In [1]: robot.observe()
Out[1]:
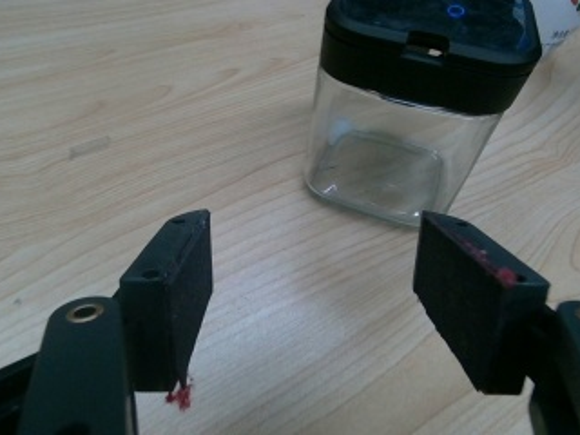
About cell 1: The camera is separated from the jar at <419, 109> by 15 centimeters.
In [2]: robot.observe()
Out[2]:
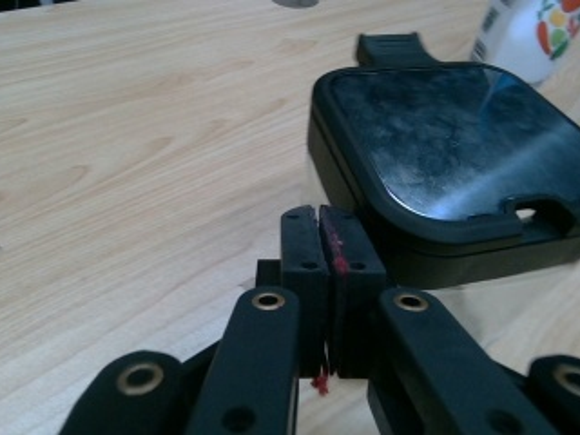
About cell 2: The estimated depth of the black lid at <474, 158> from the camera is 10 centimeters.
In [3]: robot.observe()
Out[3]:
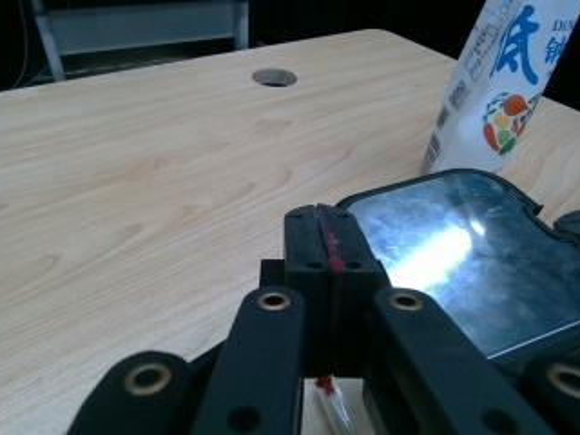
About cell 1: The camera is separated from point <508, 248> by 19 centimeters.
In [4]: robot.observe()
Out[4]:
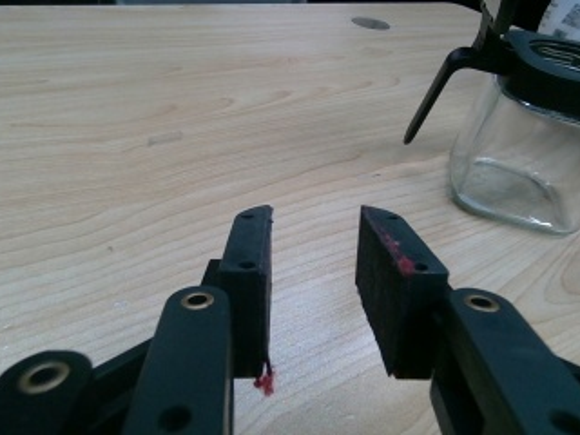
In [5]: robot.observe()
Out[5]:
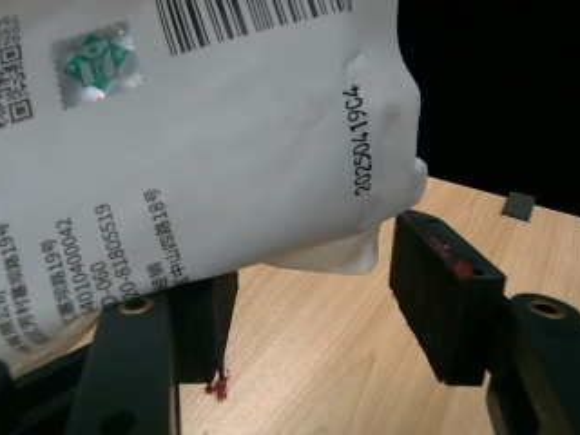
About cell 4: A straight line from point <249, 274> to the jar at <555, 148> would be 18 centimeters long.
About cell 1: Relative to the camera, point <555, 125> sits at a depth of 26 centimeters.
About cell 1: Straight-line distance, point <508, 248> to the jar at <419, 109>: 8 centimeters.
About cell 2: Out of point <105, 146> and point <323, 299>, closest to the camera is point <323, 299>.
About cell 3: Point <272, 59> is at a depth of 47 centimeters.
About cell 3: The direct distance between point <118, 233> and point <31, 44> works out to 156 centimeters.
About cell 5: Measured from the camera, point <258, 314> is 23 centimeters away.
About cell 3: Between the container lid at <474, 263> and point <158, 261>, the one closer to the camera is the container lid at <474, 263>.
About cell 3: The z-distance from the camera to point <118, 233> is 24 centimeters.
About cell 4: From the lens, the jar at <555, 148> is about 19 centimeters away.
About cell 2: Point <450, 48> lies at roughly 35 centimeters from the camera.
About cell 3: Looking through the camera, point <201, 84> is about 40 centimeters away.
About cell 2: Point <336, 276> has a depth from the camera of 8 centimeters.
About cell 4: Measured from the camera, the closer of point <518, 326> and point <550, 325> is point <518, 326>.
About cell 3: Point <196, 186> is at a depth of 28 centimeters.
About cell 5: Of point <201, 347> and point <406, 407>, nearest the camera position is point <201, 347>.
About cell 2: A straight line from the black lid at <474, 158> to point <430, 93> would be 3 centimeters long.
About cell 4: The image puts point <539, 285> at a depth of 19 centimeters.
